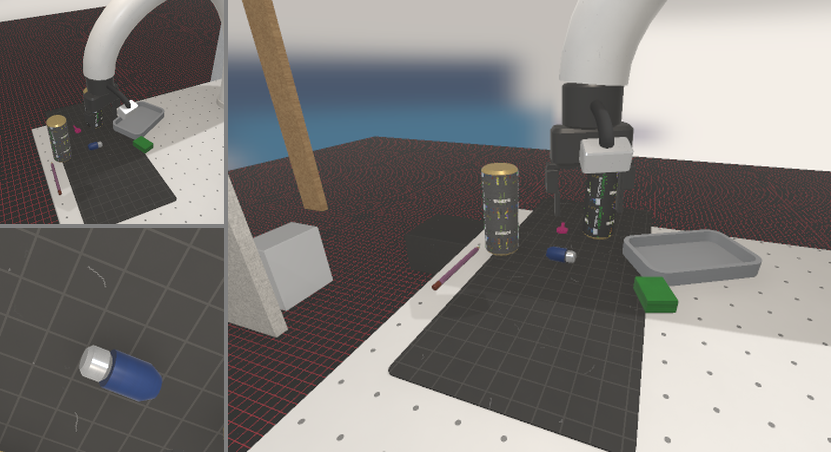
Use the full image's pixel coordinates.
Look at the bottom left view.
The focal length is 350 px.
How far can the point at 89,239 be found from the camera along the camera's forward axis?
0.170m

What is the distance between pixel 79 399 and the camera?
0.217 meters

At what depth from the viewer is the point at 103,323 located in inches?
7.62

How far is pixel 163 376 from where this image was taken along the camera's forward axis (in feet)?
0.698

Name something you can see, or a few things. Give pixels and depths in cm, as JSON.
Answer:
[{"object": "plug", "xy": [121, 373], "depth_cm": 18.6}]
